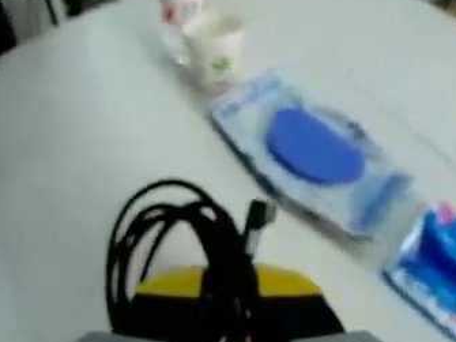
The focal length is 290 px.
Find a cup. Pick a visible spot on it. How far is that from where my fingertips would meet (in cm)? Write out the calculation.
Where the fingertips would meet: pixel (248, 257), depth: about 12.8 cm
Cup: pixel (204, 45), depth: about 29.4 cm
Ahead = object depth - fingertip depth = 29.4 - 12.8 = 16.6 cm
Right of the fingertips: about -3.2 cm
Down from the fingertips: about -15.3 cm
Straight-line distance = sqrt(ahead^2 + right^2 + down^2) = sqrt(16.6^2 + (-3.2)^2 + (-15.3)^2) = 22.8 cm
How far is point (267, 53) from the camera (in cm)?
41.0
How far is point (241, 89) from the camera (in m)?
0.32
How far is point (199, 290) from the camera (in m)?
0.09
